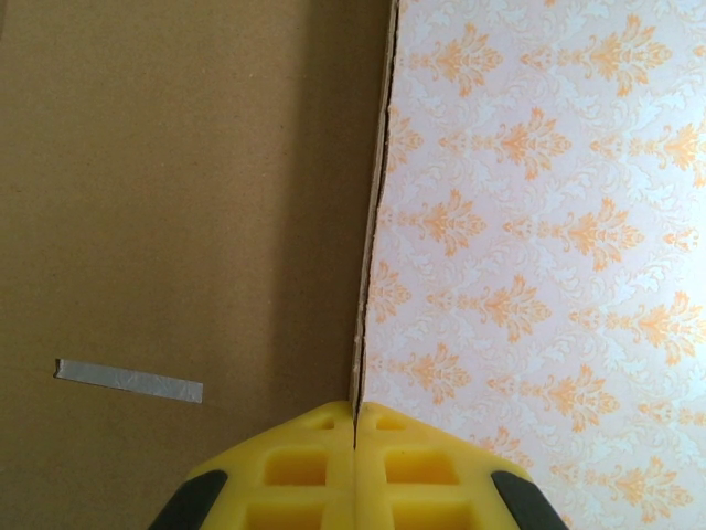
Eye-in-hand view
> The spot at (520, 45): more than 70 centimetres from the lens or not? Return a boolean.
false
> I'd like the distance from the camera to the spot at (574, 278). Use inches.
14.5 inches
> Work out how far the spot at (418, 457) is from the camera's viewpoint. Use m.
0.074 metres
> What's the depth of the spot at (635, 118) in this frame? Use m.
0.341 metres
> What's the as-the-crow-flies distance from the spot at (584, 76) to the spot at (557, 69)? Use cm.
2.2 centimetres
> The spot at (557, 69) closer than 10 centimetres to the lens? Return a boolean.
false
